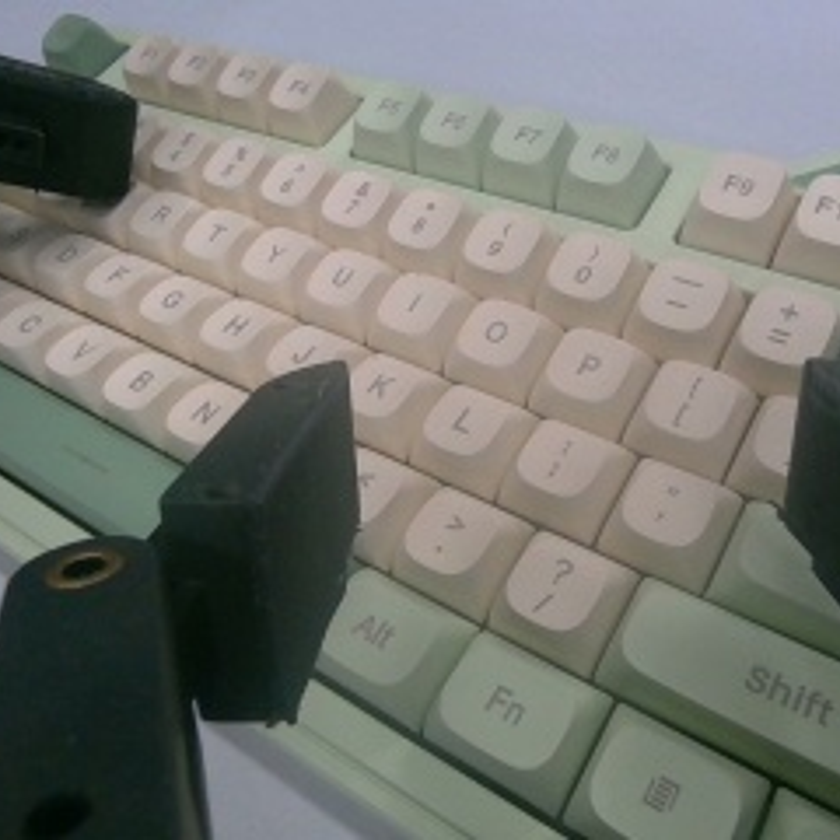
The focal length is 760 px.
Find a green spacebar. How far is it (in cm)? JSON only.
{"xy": [103, 477], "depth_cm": 14.0}
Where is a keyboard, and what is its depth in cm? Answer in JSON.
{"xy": [575, 285], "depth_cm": 14.1}
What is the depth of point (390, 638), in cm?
11.4
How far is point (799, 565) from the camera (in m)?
0.110
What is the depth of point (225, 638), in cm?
6.8
